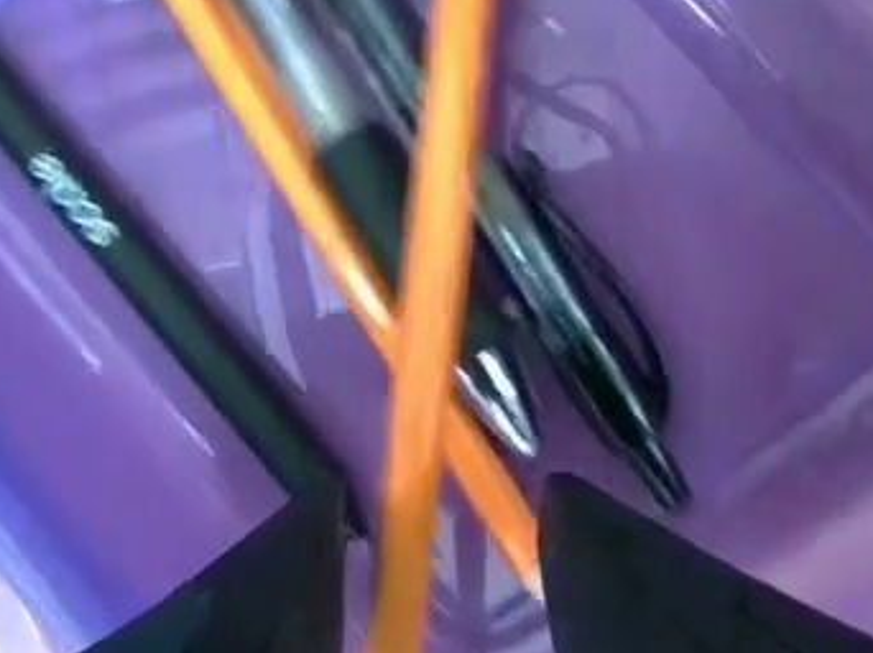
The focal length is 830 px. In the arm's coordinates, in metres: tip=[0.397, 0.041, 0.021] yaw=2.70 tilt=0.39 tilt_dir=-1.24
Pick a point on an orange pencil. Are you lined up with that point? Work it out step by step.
Orange pencil: at (425, 317)
Where the gripper would land: (449, 516)
Error right in the image ≈ -0.003 m
Error up in the image ≈ 0.026 m
Image right, in the arm's axes = (cos(yaw), sin(yaw)) = (cos(2.70), sin(2.70)) = (-0.904, 0.427)
Image up, in the arm's axes = (-sin(yaw), cos(yaw)) = (-0.427, -0.904)
Move = error right × image right + error up × image up = -0.003 × (-0.904, 0.427) + 0.026 × (-0.427, -0.904) = (-0.008, -0.025) m
Goal = tip + move = (0.397, 0.041) + (-0.008, -0.025) = (0.389, 0.016) m
Length of the move = √((-0.008)² + (-0.025)²) = 0.026 m
Lined up (within 0.02 m)? 0.026 ≥ 0.02, so no
